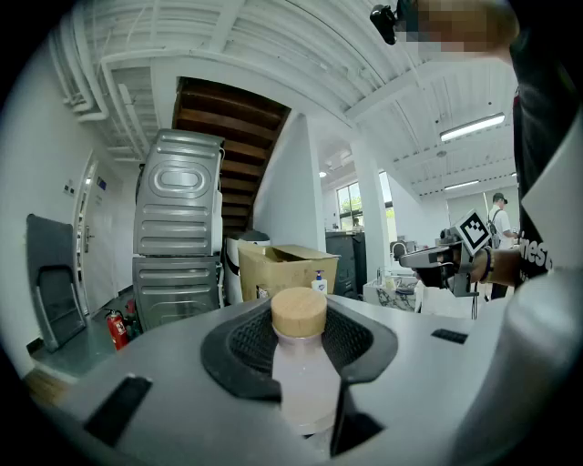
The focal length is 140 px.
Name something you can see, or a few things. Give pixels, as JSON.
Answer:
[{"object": "small pale translucent bottle", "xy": [301, 381]}, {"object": "round tan cap", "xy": [299, 312]}]

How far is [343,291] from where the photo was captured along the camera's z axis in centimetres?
136.9

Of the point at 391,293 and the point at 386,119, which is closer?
the point at 391,293

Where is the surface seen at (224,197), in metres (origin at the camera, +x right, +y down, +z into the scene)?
(-1.029, -0.515, 1.934)

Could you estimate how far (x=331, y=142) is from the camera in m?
2.098

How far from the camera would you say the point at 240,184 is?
1905mm

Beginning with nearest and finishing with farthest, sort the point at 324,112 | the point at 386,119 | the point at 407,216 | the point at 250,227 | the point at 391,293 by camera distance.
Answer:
the point at 391,293 → the point at 324,112 → the point at 386,119 → the point at 250,227 → the point at 407,216

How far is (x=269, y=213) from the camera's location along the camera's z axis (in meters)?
1.977

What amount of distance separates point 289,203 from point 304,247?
1.795ft

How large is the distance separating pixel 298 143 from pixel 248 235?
118.7 cm

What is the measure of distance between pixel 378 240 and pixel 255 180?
1884mm

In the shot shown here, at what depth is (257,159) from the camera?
170.8cm

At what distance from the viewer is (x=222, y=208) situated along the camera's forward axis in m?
2.100

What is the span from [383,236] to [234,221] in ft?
7.558

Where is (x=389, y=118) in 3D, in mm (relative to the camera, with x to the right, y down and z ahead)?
(1380, -1612, 1376)

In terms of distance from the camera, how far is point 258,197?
238.5 centimetres

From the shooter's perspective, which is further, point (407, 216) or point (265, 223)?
point (407, 216)

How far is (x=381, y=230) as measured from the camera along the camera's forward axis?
145.5cm
